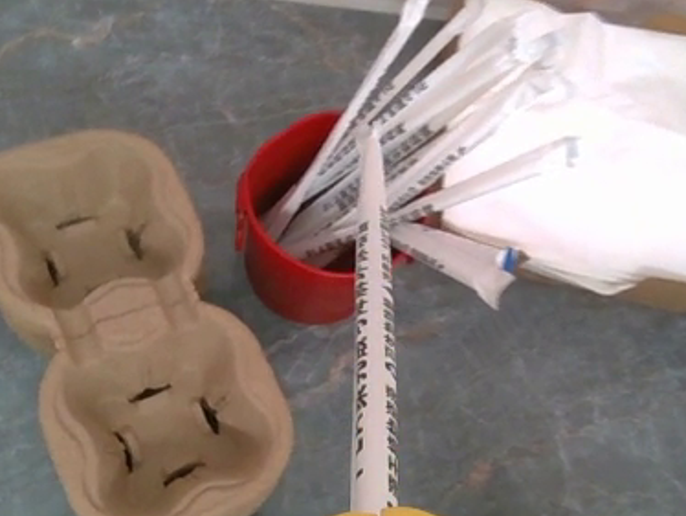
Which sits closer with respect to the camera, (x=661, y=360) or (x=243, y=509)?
(x=243, y=509)

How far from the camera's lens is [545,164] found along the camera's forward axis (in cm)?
32.9

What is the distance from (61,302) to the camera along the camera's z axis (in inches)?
14.98

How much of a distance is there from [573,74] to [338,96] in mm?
171

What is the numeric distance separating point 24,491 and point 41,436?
0.032 m

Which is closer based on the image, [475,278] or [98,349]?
[475,278]

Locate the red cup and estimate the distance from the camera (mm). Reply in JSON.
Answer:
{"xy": [290, 274], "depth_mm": 381}

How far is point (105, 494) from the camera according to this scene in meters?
0.319

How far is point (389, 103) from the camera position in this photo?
0.381 meters

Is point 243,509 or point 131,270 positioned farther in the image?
point 131,270

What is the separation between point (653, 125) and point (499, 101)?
24.1cm

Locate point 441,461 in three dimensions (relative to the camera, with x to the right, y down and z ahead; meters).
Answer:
(0.064, 0.131, 0.460)

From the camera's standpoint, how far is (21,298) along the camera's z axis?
0.344 meters

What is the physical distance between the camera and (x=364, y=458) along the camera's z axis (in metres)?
0.112

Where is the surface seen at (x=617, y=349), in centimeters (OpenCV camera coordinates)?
(19.5, 6.5, 50.3)

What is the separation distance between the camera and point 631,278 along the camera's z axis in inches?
18.56

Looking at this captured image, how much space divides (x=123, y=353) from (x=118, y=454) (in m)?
0.049

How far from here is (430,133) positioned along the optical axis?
364 millimetres
